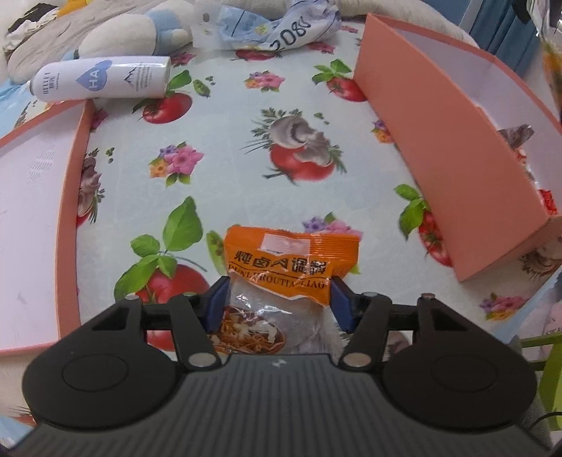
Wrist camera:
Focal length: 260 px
pixel [182, 352] vs pixel [447, 300] closest	pixel [182, 352]
orange seasoning packet (x, y)	[291, 256]
the white spray can seen at [102, 79] depth value (inches)	9
flowered cloth visible	yes
